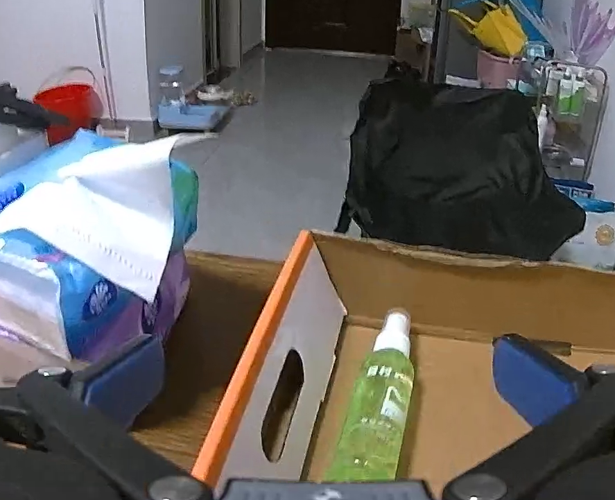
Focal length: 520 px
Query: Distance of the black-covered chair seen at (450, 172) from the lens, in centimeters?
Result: The black-covered chair seen at (450, 172) sits about 130.5 cm away.
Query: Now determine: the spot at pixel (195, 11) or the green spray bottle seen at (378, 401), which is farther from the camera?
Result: Looks like the spot at pixel (195, 11).
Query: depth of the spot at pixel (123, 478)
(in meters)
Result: About 0.065 m.
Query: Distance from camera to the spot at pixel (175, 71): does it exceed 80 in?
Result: Yes
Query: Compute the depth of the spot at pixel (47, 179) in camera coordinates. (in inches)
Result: Somewhere near 9.9 in.
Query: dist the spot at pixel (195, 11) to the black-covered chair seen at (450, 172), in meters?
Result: About 2.297 m apart.
